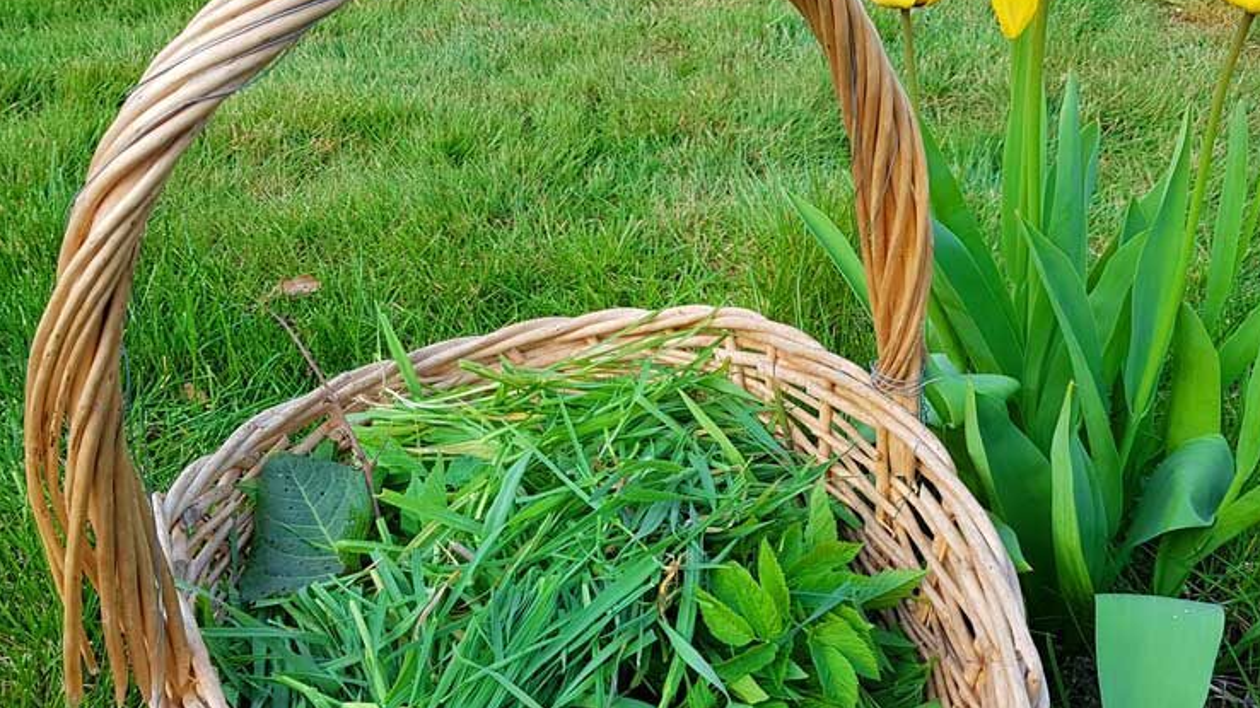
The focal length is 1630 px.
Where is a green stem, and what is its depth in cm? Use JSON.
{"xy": [1033, 111], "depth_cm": 76.5}
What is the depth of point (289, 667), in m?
0.70
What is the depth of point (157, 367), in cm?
98.9
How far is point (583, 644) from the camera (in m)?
0.69
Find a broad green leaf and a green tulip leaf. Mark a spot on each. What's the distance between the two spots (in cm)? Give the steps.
Broad green leaf: at (1158, 292), depth ≈ 79.0 cm
Green tulip leaf: at (1153, 681), depth ≈ 67.8 cm
Offset in the image plane ≈ 17.2 cm
Depth offset = 79.0 - 67.8 = 11.2 cm
Distance = sqrt(offset in the image plane^2 + depth offset^2) = sqrt(17.2^2 + 11.2^2) = 20.5 cm
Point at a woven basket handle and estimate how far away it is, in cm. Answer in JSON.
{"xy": [250, 41], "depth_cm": 55.7}
